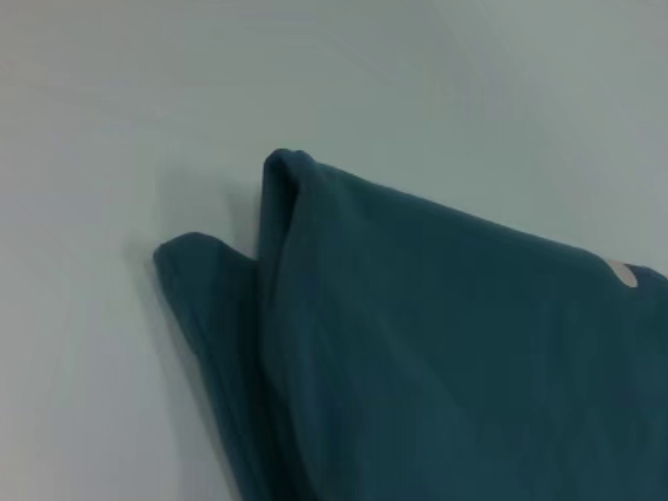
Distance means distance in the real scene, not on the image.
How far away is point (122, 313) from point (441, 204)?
0.626 feet

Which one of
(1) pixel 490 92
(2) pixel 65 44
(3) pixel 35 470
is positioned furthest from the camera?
(1) pixel 490 92

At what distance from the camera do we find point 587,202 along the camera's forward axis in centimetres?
53.1

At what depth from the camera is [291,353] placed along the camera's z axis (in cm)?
29.7

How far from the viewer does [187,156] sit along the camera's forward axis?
376mm

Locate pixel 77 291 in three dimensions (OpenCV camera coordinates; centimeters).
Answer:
(-7.3, 1.2, 28.9)

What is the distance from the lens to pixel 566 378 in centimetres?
37.7

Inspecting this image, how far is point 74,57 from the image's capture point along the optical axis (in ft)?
1.28

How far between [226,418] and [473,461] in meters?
0.08

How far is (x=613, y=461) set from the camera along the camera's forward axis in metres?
0.35

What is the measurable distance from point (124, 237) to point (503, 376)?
5.49 inches

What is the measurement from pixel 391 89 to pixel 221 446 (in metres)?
0.29

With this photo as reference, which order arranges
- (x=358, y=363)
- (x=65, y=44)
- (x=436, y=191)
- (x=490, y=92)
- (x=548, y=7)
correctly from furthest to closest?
(x=548, y=7), (x=490, y=92), (x=436, y=191), (x=65, y=44), (x=358, y=363)

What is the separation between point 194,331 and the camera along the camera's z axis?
0.974 ft

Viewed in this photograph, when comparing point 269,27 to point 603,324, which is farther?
point 269,27

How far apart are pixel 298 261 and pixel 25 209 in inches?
3.66

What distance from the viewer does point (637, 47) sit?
871 mm

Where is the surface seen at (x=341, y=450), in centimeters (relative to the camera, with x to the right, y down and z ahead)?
(0.2, 5.5, 27.9)

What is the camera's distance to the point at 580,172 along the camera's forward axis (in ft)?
1.84

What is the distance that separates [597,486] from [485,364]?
0.179 feet

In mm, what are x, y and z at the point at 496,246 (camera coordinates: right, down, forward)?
(69, -2, 437)

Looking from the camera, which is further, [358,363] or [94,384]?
[358,363]

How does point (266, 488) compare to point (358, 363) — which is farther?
point (358, 363)
